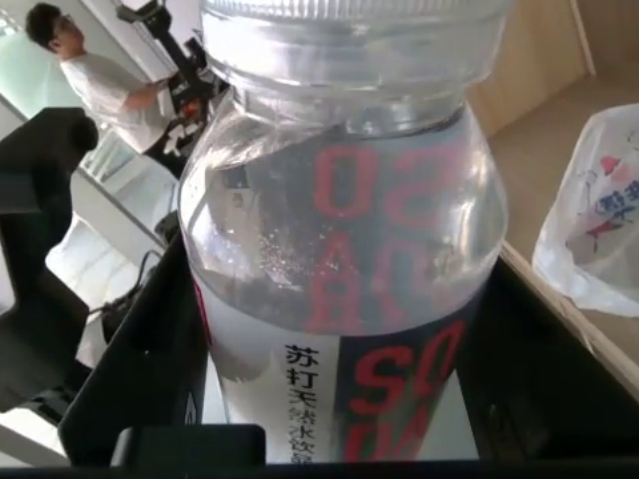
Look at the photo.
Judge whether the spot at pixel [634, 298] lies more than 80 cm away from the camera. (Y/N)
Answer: N.
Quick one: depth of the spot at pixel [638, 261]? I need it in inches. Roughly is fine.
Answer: 22
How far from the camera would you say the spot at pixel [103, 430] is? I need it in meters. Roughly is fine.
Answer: 0.07
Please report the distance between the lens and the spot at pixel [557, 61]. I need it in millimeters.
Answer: 812
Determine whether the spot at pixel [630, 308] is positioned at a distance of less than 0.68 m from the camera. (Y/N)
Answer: Y.
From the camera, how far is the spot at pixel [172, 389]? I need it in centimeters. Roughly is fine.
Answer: 7
